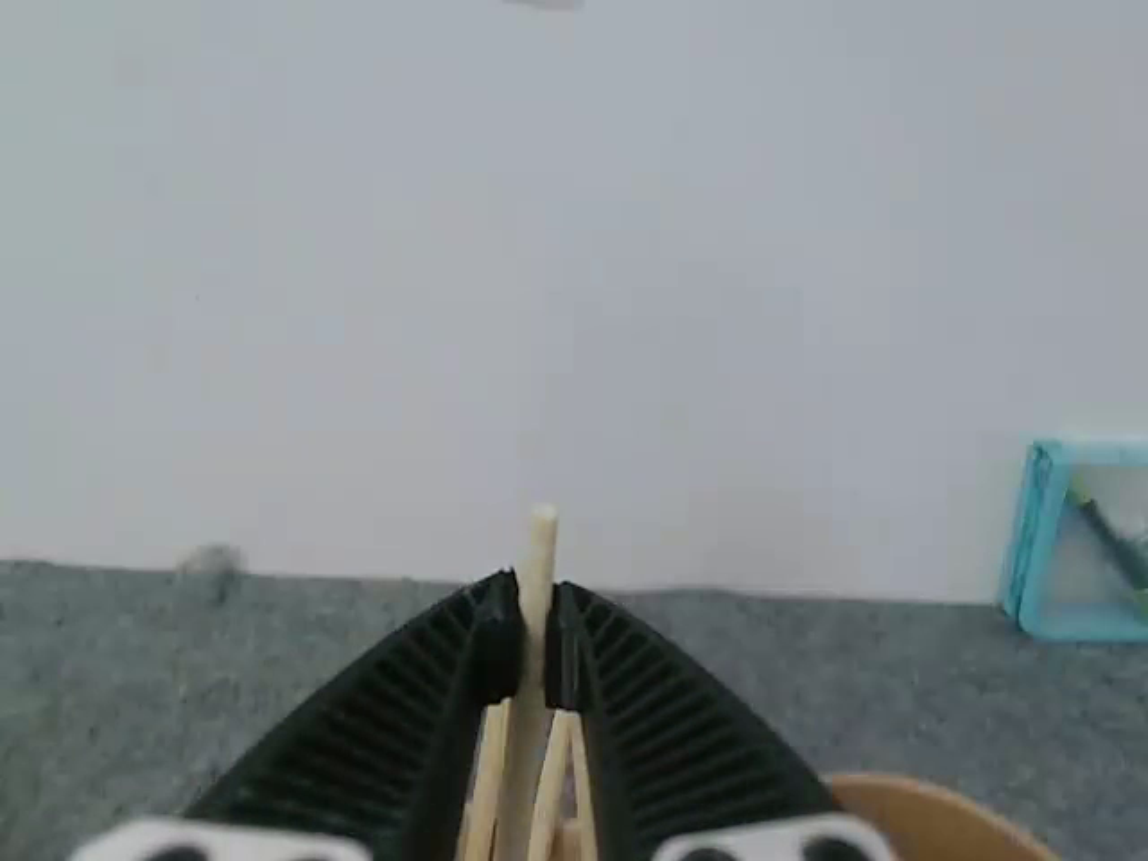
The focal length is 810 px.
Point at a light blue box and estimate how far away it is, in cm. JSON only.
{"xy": [1086, 540], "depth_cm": 48.9}
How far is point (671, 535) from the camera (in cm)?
51.2
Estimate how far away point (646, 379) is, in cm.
46.1
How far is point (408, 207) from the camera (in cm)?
41.7
